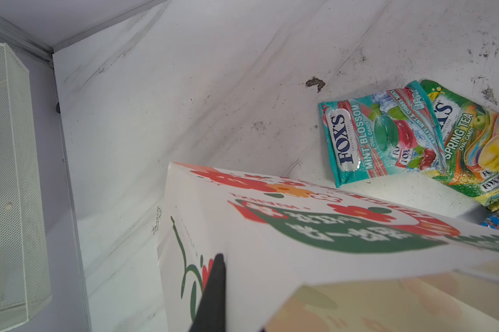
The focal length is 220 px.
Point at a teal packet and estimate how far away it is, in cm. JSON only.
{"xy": [382, 130], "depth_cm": 32.5}
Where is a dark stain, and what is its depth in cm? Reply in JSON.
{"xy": [313, 81], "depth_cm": 39.5}
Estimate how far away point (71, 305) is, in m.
0.411
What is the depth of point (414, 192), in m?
0.343
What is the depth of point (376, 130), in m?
0.327
